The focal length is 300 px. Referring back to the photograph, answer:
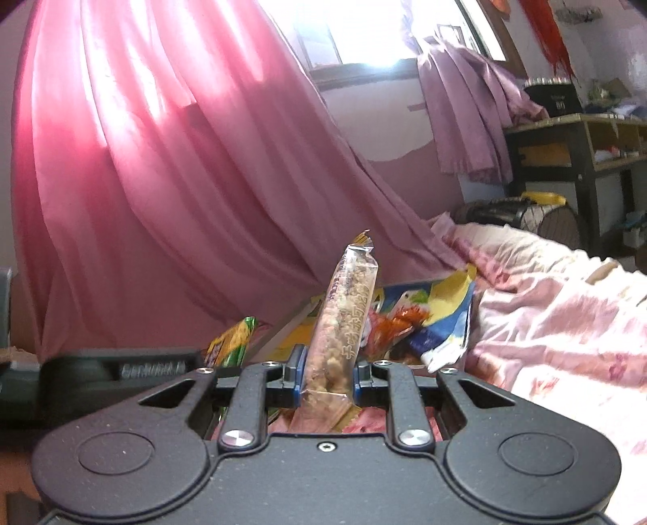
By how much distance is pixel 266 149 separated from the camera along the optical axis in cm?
69.1

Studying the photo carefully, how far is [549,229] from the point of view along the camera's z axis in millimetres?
527

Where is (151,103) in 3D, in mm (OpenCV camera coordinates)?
(-454, -456, 591)

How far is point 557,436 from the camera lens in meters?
0.046

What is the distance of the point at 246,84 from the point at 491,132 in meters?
0.718

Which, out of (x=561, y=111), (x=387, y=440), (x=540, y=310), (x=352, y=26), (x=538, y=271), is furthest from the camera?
(x=352, y=26)

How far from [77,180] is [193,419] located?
33.78 inches

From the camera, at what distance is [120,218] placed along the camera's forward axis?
66.8cm

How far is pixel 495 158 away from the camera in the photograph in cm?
76.7

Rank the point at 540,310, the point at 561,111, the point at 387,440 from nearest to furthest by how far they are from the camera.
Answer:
the point at 387,440, the point at 540,310, the point at 561,111

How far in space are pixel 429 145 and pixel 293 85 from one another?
0.454 meters

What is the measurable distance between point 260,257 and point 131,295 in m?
0.367

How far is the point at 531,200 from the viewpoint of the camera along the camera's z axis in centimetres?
60.9

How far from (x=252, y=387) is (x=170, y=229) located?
668 mm

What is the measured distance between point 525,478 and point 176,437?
0.230ft

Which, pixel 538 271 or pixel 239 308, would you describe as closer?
pixel 538 271

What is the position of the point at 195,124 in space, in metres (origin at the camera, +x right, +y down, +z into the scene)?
(-0.347, -0.412, 0.675)

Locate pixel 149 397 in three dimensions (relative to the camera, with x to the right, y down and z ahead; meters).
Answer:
(-0.049, 0.033, 0.069)

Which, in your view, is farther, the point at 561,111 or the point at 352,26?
the point at 352,26

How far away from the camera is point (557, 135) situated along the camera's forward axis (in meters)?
0.584

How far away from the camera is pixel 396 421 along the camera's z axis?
64mm

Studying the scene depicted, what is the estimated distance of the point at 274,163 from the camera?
0.703 m

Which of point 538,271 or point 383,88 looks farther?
point 383,88
